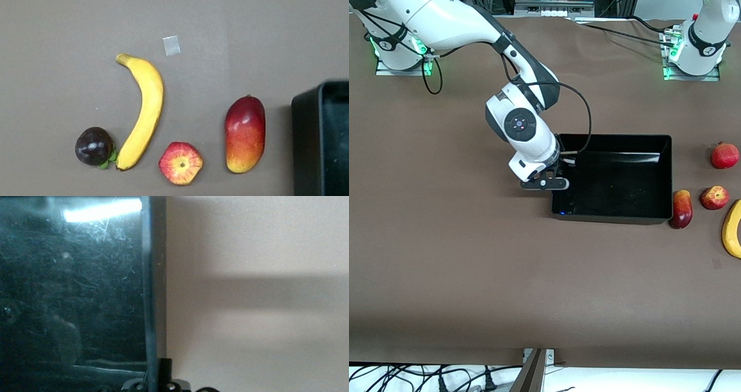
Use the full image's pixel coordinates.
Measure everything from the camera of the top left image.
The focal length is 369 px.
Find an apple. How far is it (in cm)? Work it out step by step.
Location: (180, 164)
Edges: (168, 181), (192, 146)
Apparent span = sqrt((192 - 168)**2 + (181 - 146)**2) = 42 px
True span ~ 6.6 cm
Distance from the camera = focal length * true span / apparent span = 369 * 6.6 / 42 = 58.0 cm
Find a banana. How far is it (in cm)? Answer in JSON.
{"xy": [144, 110], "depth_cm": 58.3}
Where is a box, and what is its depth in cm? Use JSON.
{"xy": [308, 170], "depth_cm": 52.3}
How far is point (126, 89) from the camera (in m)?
0.616
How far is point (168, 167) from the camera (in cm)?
56.3
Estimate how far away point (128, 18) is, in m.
0.601
